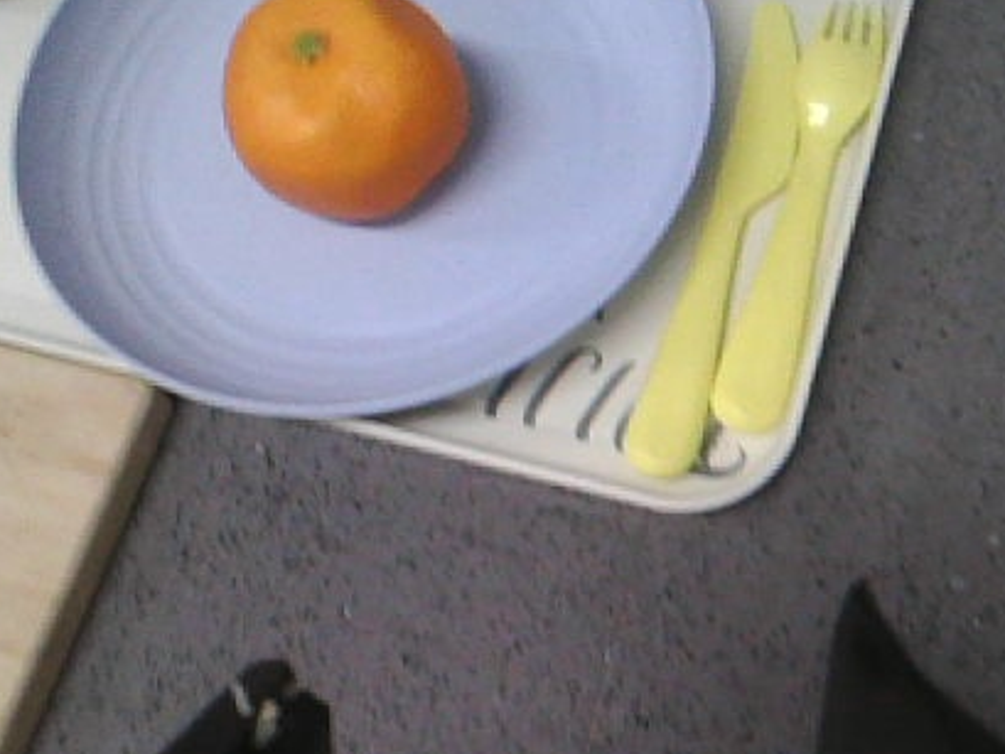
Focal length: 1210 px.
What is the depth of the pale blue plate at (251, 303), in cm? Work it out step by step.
Physical span: about 21.8 cm
Edge pixels: (18, 132), (706, 132)
Span in the image = 706 - 18 = 688 px
Depth = focal length * physical span / span in the image = 1210 * 21.8 / 688 = 38.3 cm
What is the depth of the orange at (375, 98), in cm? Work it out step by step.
Physical span: about 7.1 cm
Edge pixels: (224, 98), (468, 98)
Span in the image = 468 - 224 = 244 px
Depth = focal length * physical span / span in the image = 1210 * 7.1 / 244 = 35.2 cm
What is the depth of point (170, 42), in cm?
43.0
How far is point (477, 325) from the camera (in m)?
0.377
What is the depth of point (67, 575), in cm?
35.4
